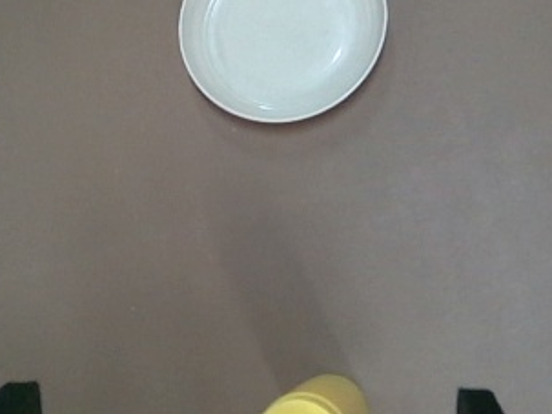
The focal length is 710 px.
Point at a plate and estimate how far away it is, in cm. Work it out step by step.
Position in the image: (283, 15)
Opposite edges: (179, 22), (385, 22)
Span in the image = 385 - 179 = 206 px
Physical span ≈ 19.7 cm
Distance from the camera = focal length × physical span / span in the image = 710 × 19.7 / 206 = 67.9 cm
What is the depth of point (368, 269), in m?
0.615
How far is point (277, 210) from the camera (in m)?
0.641
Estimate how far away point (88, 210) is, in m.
0.674
